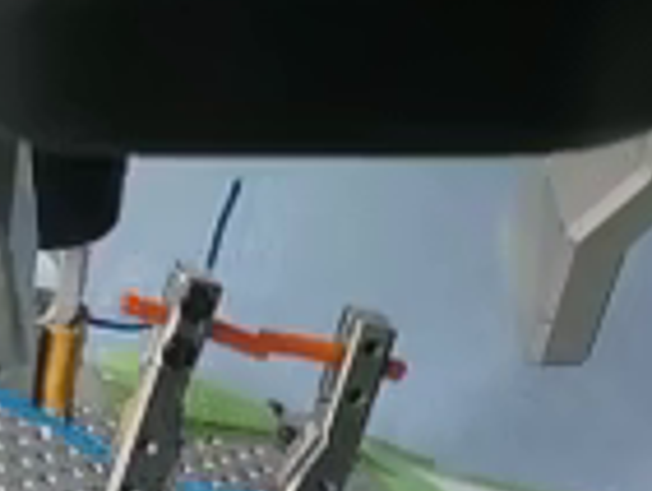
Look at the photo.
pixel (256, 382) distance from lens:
722 mm
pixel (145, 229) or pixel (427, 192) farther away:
Pixel (427, 192)
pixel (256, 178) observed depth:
992 mm
